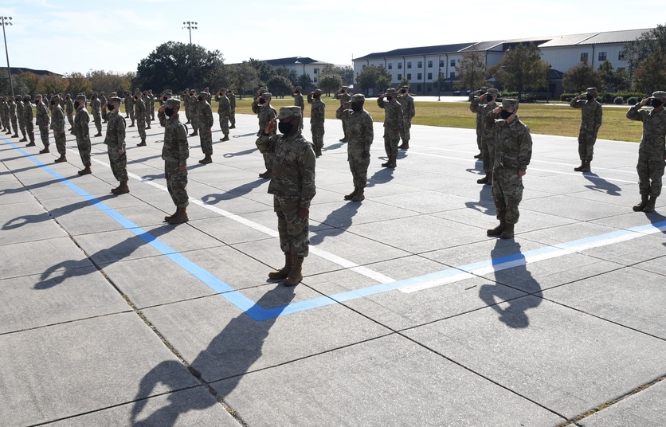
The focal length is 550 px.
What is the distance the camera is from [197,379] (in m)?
4.39

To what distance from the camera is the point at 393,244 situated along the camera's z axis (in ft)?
26.7

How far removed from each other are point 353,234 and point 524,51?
72.7m

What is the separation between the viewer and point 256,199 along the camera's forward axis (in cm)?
1138

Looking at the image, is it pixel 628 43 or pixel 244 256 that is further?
pixel 628 43

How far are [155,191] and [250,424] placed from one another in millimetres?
9497

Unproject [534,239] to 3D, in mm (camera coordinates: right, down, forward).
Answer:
(3001, 387, 8431)

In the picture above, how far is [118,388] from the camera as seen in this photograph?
13.9 feet

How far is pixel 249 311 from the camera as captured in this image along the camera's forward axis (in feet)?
18.9

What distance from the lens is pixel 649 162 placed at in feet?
32.7

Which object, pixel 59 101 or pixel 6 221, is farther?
pixel 59 101

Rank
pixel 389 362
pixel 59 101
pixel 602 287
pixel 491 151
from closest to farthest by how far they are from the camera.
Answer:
pixel 389 362, pixel 602 287, pixel 491 151, pixel 59 101

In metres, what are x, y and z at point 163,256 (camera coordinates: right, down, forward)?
(-2.36, 0.59, 7.62)

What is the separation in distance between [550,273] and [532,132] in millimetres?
21044

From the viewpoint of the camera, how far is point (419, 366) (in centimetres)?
462

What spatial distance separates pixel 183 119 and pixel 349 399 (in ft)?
123

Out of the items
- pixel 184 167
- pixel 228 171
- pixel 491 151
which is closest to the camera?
pixel 184 167

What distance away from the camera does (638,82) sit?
6312 cm

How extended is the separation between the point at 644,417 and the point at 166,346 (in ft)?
12.5

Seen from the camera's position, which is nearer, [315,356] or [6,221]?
[315,356]

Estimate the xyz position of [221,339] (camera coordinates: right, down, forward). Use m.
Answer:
(-1.03, 1.17, 5.09)

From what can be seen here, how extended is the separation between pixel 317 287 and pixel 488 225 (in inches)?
157

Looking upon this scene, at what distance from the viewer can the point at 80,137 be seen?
572 inches
